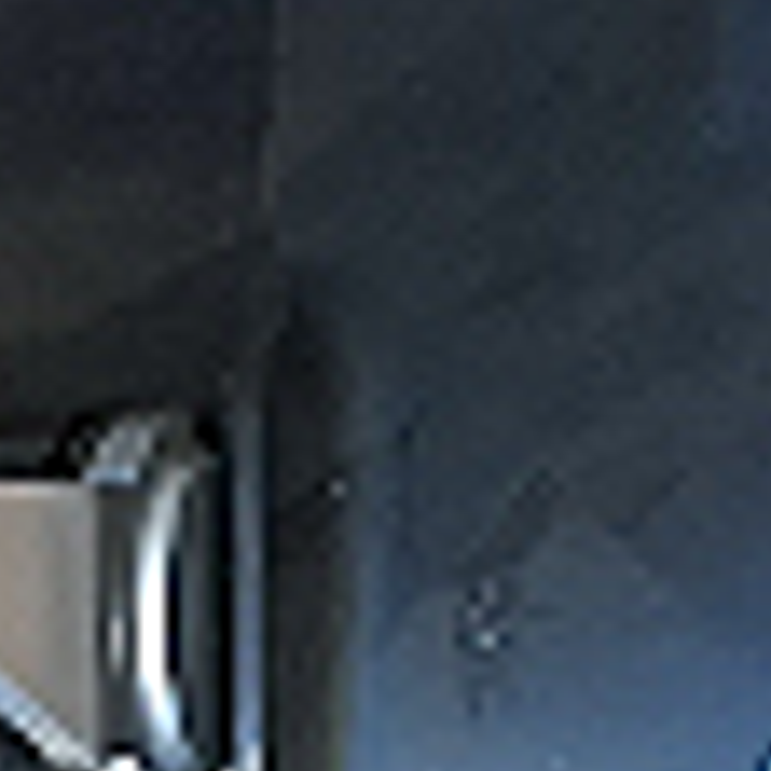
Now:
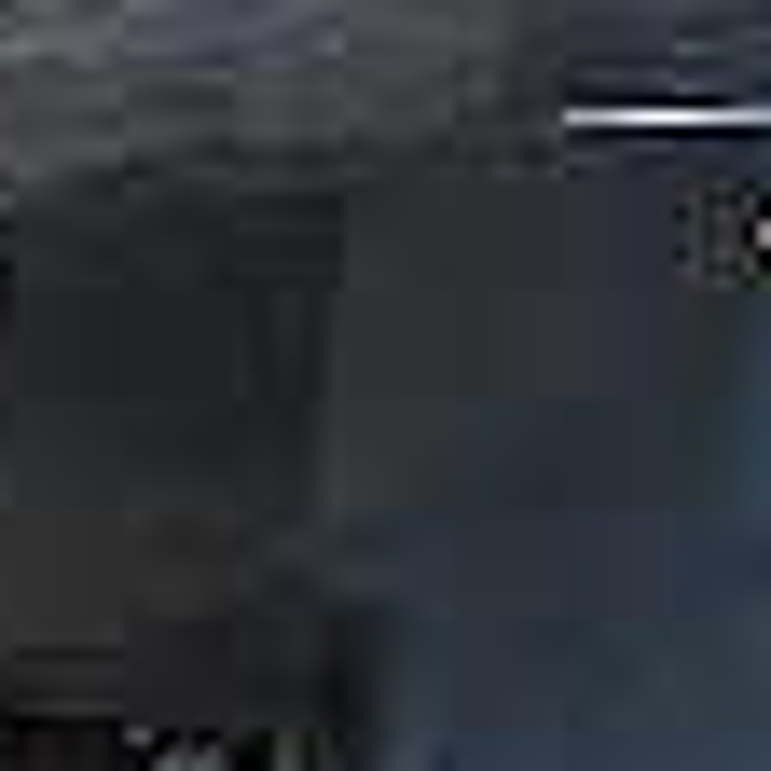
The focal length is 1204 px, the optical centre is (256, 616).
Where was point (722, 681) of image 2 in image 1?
[687, 308]
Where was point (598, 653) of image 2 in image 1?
[561, 291]
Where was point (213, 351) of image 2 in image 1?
[151, 17]
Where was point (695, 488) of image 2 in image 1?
[659, 109]
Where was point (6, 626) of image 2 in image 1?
out of view
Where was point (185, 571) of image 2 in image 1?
[137, 253]
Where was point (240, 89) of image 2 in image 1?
out of view
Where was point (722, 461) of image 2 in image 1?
[687, 77]
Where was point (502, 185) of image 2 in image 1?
out of view
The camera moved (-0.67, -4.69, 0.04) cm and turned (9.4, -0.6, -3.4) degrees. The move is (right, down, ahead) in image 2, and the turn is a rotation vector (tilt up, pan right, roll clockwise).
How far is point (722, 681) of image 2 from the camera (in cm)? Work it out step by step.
Same point in image 1: (687, 308)
Lens distortion: small
Corrected for the turn = (687, 308) rotated by (-9.4, 0.6, 3.4) degrees = (701, 536)
Disparity in y = 536 − 681 = -145 px
Pixels from centre = 536 − 616 = -80 px
Depth = (focal length × move down − pixels from centre × move ahead) ÷ disparity = (1204 × (-4.69) − (-80) × 0.04) ÷ (-145) = (-5646.76 − (-3.2)) ÷ (-145) = -5643.56 ÷ (-145) = 38.9 cm
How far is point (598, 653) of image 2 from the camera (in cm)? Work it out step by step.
Same point in image 1: (561, 291)
Lens distortion: small
Corrected for the turn = (561, 291) rotated by (-9.4, 0.6, 3.4) degrees = (578, 513)
Disparity in y = 513 − 653 = -140 px
Pixels from centre = 513 − 616 = -103 px
Depth = (focal length × move down − pixels from centre × move ahead) ÷ disparity = (1204 × (-4.69) − (-103) × 0.04) ÷ (-140) = (-5646.76 − (-4.12)) ÷ (-140) = -5642.64 ÷ (-140) = 40.3 cm
